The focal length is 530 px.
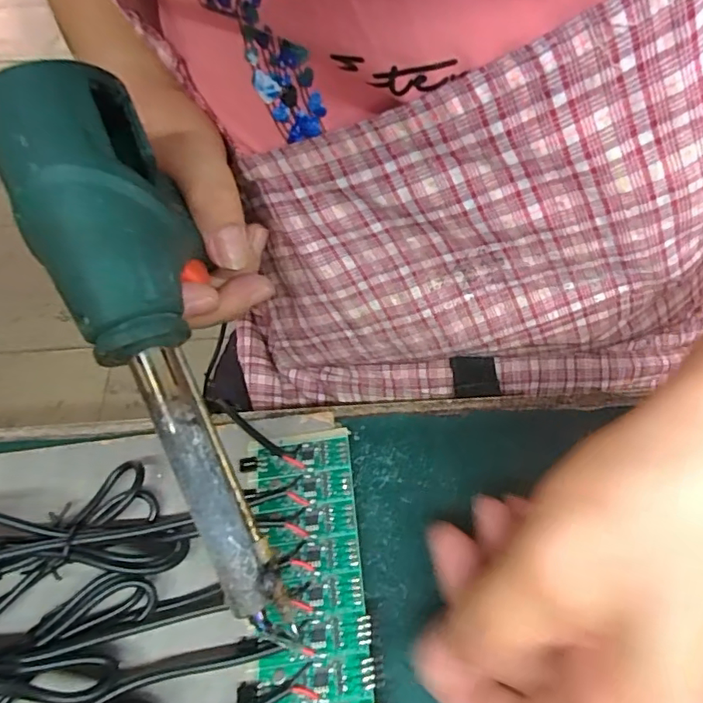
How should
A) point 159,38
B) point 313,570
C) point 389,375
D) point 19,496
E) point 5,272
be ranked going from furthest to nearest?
point 5,272 → point 389,375 → point 159,38 → point 19,496 → point 313,570

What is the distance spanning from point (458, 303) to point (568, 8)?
0.12 m

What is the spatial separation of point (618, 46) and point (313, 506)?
19.1 centimetres

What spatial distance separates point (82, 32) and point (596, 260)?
0.916ft

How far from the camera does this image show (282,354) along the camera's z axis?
308mm

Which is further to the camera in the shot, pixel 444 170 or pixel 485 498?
pixel 444 170

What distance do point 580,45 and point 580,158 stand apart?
36mm

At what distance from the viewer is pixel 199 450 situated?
160 mm

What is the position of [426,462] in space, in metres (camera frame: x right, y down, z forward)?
(0.035, 0.050, 0.228)

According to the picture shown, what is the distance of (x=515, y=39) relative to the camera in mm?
170

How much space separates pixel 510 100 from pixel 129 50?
206 mm

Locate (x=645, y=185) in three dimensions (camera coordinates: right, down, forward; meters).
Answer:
(0.108, -0.060, 0.184)

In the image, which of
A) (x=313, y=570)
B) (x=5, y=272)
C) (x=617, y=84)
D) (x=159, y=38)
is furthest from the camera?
(x=5, y=272)

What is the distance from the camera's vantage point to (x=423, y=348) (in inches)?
10.73

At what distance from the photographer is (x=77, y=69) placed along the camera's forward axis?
0.545 ft

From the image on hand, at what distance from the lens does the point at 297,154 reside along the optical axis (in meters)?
0.22

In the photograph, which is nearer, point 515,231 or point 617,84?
point 617,84

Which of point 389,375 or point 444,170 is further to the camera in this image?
point 389,375

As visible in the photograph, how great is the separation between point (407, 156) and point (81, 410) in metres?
1.08

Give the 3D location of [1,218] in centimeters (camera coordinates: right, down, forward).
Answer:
(-90.2, -34.3, 150.9)

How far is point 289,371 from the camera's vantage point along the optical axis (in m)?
0.37

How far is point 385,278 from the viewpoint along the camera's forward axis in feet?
0.83

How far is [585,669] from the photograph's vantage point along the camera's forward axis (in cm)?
12.5
